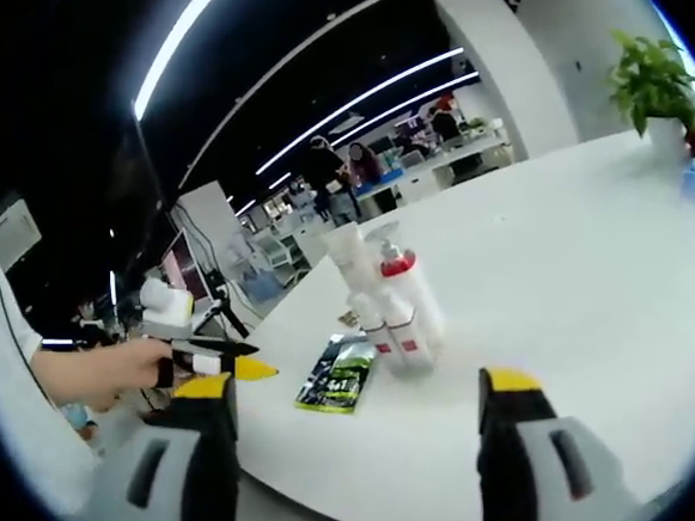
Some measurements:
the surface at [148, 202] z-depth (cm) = 48.5
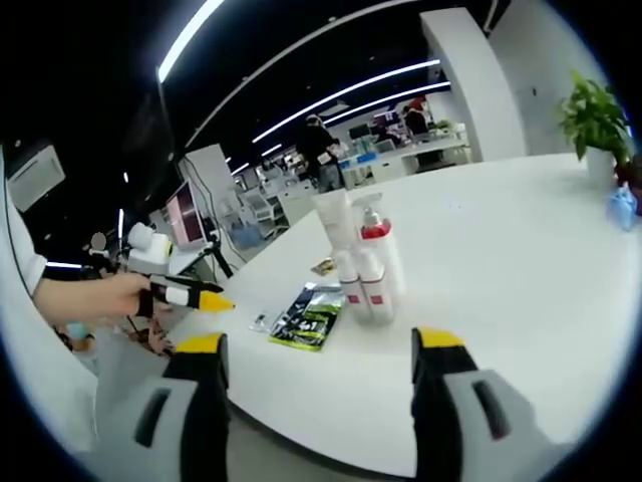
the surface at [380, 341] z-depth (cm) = 24.6
